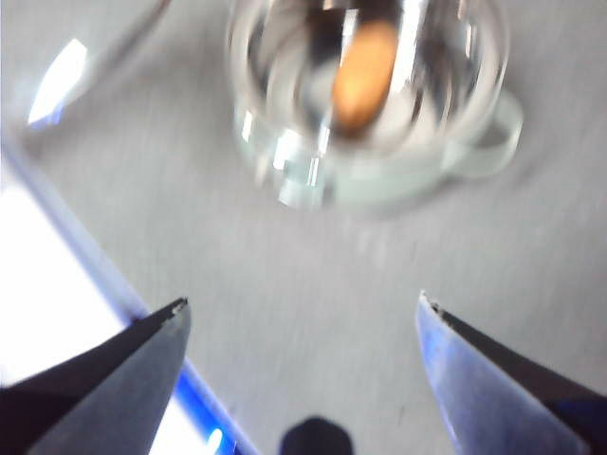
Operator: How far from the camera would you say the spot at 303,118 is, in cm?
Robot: Roughly 45.7 centimeters.
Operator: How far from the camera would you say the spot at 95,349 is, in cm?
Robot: It's roughly 9.4 centimeters from the lens.
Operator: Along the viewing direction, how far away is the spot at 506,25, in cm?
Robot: 51.4 centimeters from the camera.
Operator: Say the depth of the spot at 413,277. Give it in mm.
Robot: 440 millimeters or so.
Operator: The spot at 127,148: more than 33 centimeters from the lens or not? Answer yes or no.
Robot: yes
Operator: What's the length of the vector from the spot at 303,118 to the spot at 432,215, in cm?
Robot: roughly 17.2 centimeters
